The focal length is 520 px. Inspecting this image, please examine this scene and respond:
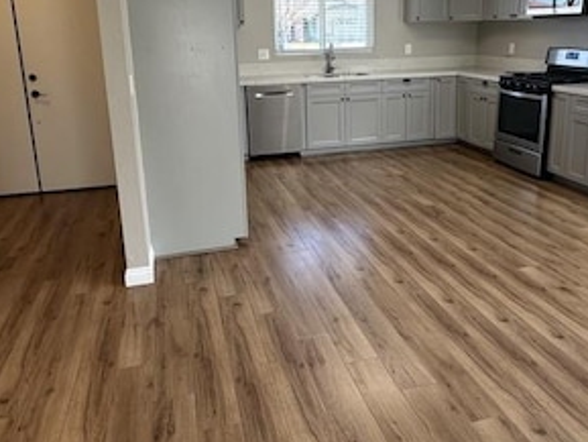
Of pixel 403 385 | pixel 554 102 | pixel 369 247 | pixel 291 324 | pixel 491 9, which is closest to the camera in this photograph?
pixel 403 385

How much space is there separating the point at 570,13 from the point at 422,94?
1.94m

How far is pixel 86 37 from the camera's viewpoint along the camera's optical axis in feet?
15.4

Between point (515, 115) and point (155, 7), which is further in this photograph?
point (515, 115)

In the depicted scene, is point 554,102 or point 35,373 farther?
point 554,102

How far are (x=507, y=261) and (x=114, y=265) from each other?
256cm

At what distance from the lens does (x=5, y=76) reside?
4.65m

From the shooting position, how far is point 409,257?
349 cm

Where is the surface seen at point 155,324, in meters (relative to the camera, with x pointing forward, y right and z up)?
(2.85, -0.71, -0.51)

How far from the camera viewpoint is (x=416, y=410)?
2.17 metres

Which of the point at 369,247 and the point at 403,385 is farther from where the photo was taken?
the point at 369,247

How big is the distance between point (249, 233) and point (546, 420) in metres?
2.39

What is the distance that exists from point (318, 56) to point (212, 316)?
4.38m

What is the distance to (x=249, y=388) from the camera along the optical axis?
2.35 meters

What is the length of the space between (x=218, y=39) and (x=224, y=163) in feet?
2.67

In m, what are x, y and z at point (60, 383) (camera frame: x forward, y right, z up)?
(2.44, -1.01, -0.68)

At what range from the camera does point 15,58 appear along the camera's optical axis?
15.2ft

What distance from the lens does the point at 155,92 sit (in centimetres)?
320

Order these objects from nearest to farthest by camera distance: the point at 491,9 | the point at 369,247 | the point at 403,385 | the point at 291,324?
the point at 403,385
the point at 291,324
the point at 369,247
the point at 491,9

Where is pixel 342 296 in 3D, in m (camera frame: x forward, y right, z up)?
(3.05, 0.29, -0.40)

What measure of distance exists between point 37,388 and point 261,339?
0.99 metres

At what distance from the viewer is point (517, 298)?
9.65 ft

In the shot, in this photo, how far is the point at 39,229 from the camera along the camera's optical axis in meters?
4.24
